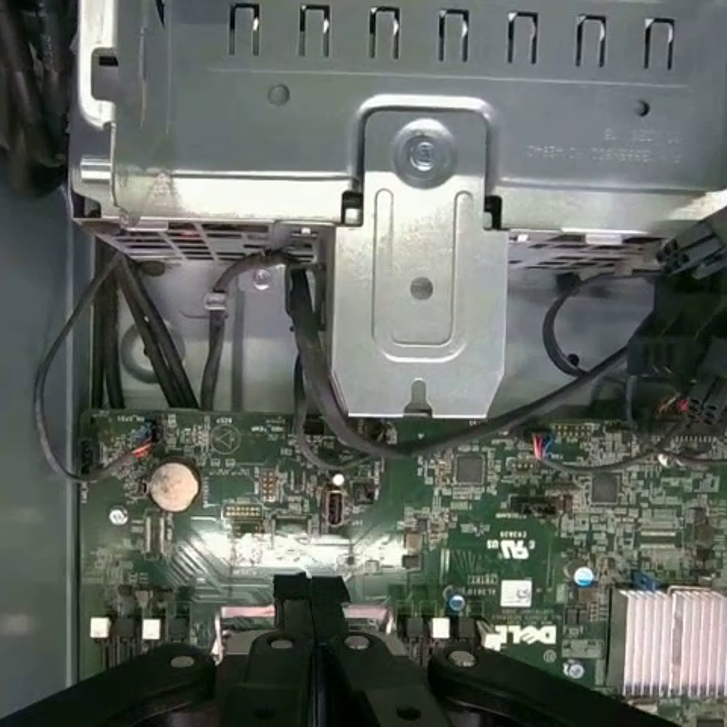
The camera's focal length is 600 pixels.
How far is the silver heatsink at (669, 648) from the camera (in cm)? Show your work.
True span ≈ 4.6 cm
Opposite edges: (669, 695), (671, 590)
Apparent span = √((671 - 669)² + (695 - 590)²) = 105 px
Depth = focal length × true span / apparent span = 600 × 4.6 / 105 = 26.3 cm
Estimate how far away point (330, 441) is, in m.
0.25
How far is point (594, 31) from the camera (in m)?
0.16
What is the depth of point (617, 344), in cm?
26.7
